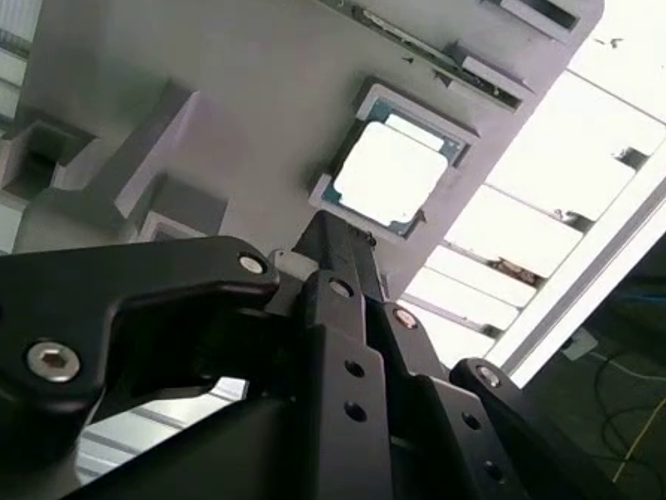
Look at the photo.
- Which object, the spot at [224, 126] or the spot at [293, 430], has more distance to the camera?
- The spot at [224, 126]
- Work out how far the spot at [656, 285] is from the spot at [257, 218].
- 115.8 centimetres
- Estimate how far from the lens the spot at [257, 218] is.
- 30.5 centimetres
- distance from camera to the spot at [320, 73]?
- 27.1 centimetres
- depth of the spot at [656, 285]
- 123.0 centimetres
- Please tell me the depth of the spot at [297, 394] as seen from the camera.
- 9.2 centimetres
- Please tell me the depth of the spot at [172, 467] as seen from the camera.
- 7.0 centimetres
